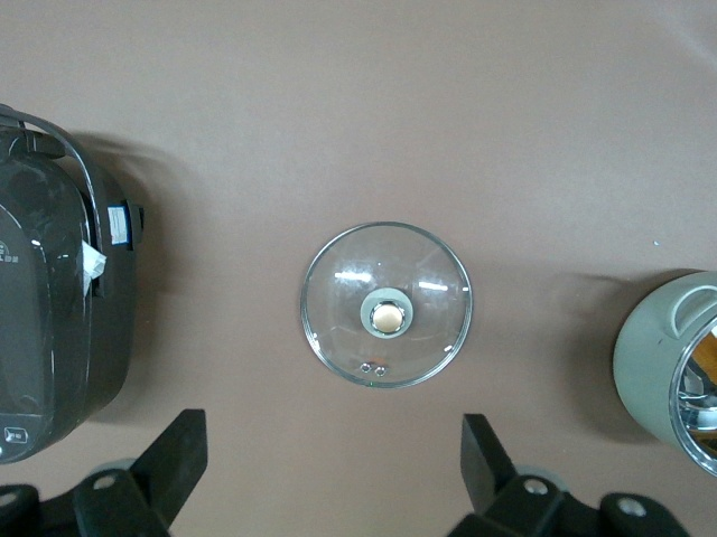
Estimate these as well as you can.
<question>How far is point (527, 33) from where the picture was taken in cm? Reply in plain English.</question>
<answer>Roughly 56.5 cm.</answer>
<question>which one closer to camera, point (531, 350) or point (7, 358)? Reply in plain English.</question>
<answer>The nearer one is point (7, 358).</answer>
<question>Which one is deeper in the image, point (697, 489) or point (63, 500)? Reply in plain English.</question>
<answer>The farther one is point (697, 489).</answer>
